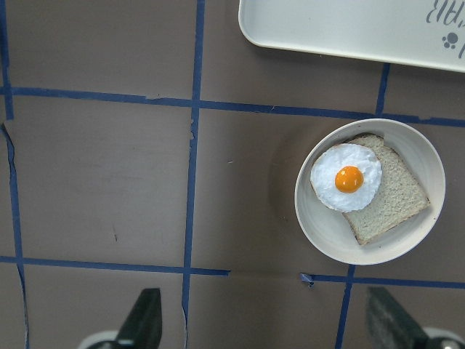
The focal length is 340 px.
(1) how much left or right till im lined up with the plate at (325,225)
Give it in metres.
Solution: 0.114 m to the right
(2) In the direction the gripper is pointing, how far off is the plate at (325,225) (metres)?
Solution: roughly 0.308 m
